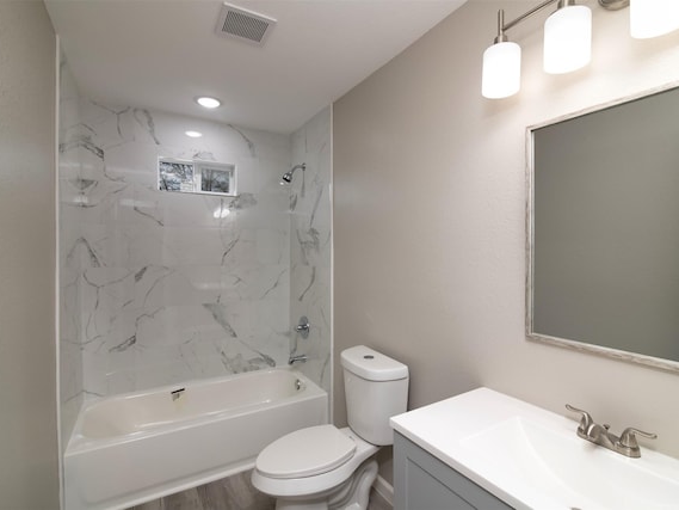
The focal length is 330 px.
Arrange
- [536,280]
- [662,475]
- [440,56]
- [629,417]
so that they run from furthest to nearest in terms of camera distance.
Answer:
[440,56], [536,280], [629,417], [662,475]

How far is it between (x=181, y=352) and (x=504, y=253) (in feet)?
8.37

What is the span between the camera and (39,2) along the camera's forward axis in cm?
141

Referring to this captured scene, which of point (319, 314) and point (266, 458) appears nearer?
point (266, 458)

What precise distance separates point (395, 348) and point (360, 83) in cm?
164

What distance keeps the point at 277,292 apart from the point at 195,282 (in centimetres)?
71

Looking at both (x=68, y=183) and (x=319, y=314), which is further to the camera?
(x=319, y=314)

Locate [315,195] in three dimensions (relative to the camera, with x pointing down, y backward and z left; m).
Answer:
(-0.48, -2.67, 0.19)

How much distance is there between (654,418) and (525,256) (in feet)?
1.89

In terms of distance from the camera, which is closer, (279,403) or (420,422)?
(420,422)

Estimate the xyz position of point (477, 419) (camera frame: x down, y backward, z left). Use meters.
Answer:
(0.55, -1.08, -0.47)

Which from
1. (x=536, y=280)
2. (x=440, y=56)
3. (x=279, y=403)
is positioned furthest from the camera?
(x=279, y=403)

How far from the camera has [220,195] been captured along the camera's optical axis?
9.37 ft

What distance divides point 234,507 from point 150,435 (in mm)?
644

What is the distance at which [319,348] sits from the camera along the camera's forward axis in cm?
262

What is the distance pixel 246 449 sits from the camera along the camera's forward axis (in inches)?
88.0

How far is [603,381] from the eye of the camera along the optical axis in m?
0.97

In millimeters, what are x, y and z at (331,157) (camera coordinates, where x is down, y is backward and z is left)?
(-724, -2425, 56)

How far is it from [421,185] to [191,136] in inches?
81.3

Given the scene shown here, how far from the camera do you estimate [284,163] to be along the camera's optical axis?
3.13m

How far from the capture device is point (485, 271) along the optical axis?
133cm

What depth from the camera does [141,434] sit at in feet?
6.59

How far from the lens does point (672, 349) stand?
33.2 inches
